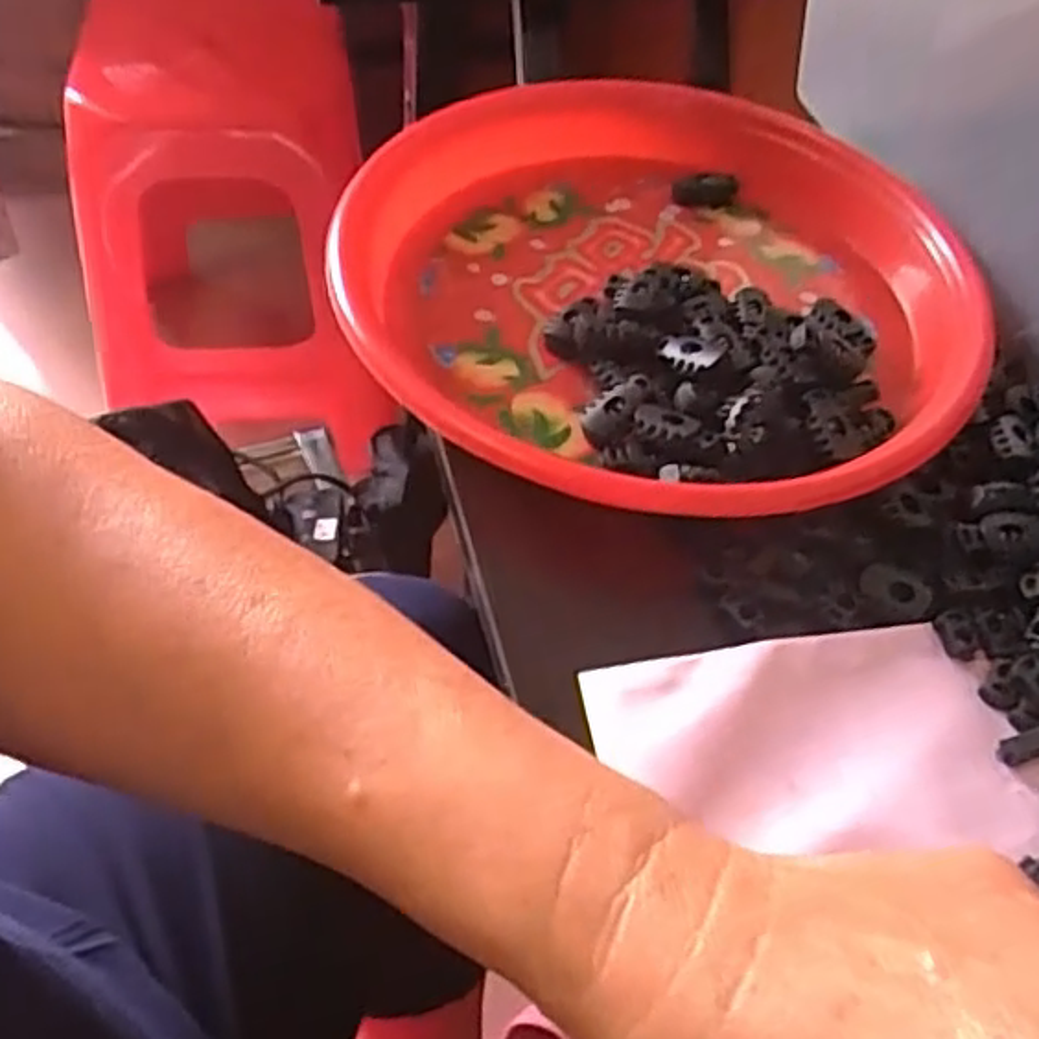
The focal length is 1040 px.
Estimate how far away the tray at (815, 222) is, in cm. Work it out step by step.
Edge pixels: (330, 304), (993, 304)
Actual size ≈ 24.9 cm
Size in pixels = 993 - 330 = 663 px
Distance = focal length × actual size / size in pixels = 1040 × 24.9 / 663 = 39.1 cm
